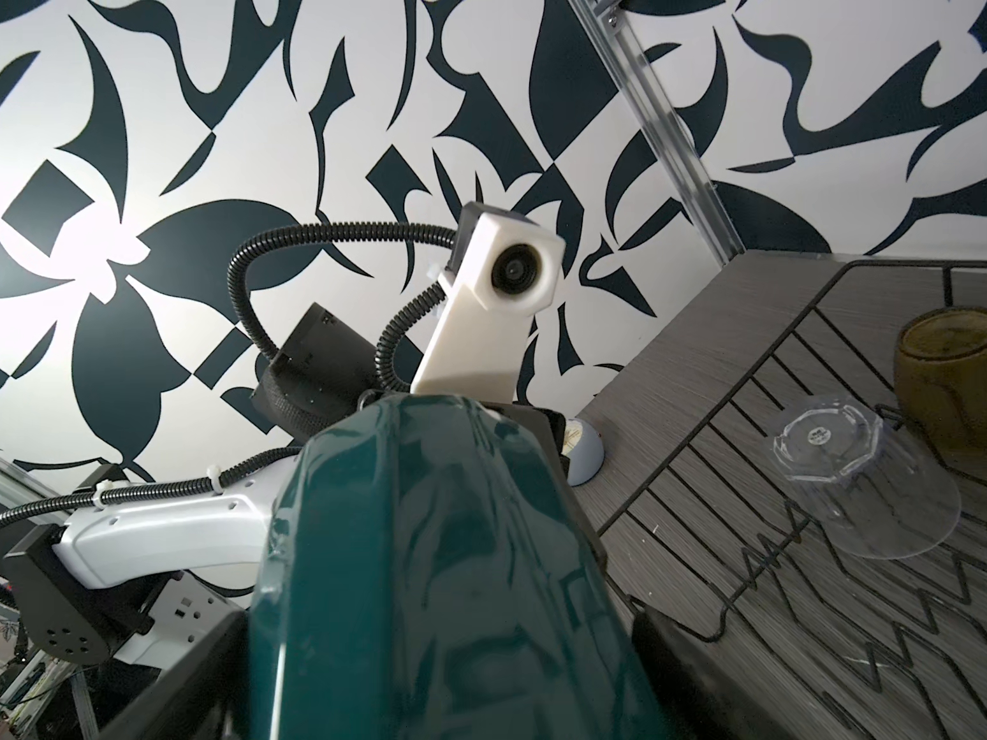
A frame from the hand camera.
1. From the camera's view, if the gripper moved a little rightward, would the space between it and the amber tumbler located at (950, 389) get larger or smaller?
smaller
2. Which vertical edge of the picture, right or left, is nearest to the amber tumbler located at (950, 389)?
right
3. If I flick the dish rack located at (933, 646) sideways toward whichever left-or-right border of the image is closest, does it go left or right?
right
